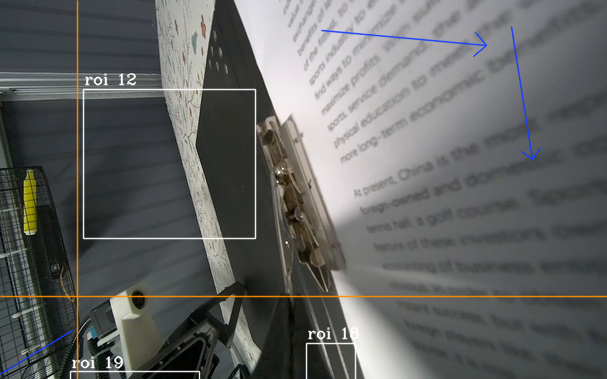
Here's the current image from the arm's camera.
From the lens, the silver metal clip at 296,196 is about 11 cm away.
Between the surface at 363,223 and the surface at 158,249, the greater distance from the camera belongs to the surface at 158,249.
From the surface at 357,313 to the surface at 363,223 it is 4 cm.
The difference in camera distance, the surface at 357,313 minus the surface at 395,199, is 3 cm.
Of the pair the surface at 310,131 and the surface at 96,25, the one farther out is the surface at 96,25.
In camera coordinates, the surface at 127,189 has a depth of 60 cm.
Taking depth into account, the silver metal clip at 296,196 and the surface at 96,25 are 64 cm apart.
